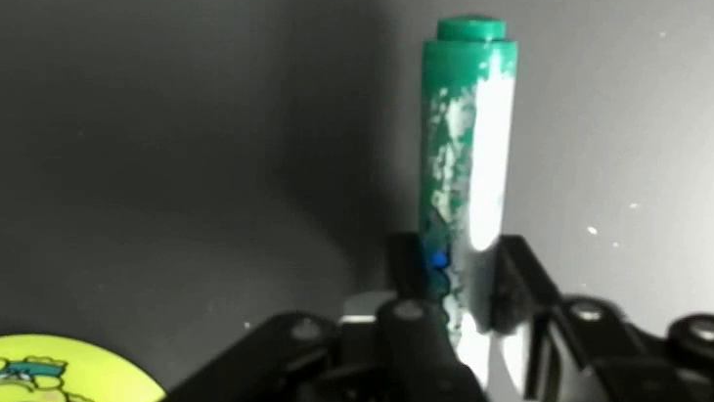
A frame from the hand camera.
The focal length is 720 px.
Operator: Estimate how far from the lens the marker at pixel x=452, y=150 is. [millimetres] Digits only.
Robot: 151
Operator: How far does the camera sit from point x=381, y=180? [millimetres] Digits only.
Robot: 182
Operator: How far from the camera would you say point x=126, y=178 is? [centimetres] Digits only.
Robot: 17.1
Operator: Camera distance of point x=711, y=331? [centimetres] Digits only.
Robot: 12.2
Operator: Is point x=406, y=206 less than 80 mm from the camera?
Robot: No
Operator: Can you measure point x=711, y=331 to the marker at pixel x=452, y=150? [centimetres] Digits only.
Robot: 5.8
